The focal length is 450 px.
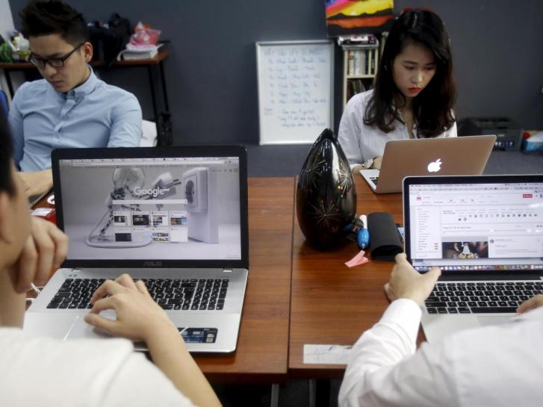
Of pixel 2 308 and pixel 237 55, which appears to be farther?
pixel 237 55

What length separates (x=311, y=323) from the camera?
951mm

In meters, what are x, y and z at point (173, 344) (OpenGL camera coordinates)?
(-0.17, -0.25, -0.78)

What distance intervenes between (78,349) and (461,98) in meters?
4.00

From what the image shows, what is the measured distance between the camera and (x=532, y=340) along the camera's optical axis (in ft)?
1.90

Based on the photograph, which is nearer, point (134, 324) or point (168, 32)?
point (134, 324)

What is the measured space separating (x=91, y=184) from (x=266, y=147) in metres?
3.05

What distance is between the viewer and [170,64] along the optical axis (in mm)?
3836

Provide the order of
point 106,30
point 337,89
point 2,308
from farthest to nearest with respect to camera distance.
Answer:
point 337,89
point 106,30
point 2,308

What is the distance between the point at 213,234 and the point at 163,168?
195 mm

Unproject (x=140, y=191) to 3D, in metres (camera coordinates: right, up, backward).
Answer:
(-0.31, 0.03, -1.05)

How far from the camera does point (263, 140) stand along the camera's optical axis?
4088mm

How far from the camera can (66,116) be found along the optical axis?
1970 mm

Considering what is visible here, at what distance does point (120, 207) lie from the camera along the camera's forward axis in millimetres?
1062

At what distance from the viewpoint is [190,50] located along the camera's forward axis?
3.79 meters

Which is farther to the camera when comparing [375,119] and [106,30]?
[106,30]

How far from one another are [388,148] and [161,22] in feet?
9.66

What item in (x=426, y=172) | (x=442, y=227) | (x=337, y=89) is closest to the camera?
(x=442, y=227)

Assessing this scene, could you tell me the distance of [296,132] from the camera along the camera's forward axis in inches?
160

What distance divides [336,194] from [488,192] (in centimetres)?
35

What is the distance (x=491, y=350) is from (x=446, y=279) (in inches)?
19.7

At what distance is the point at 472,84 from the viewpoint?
12.6 feet

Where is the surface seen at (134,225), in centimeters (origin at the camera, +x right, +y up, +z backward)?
(-33, -5, -107)
